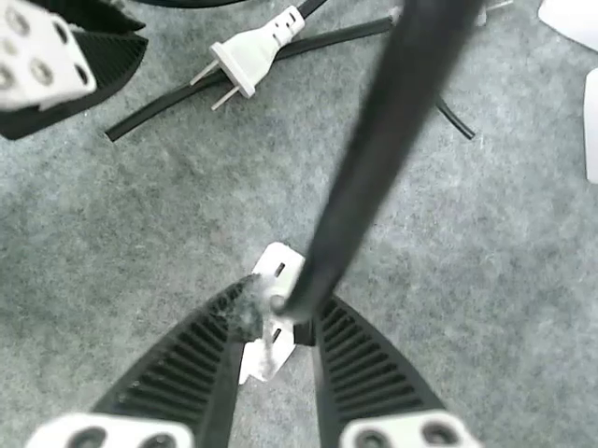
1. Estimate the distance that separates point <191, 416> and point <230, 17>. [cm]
16.9 cm
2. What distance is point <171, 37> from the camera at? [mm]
188 mm
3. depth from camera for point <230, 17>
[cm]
19.1 cm
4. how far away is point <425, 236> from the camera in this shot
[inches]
7.3 in
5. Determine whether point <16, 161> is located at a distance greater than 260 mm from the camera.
No
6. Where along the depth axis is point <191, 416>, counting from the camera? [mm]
81 mm
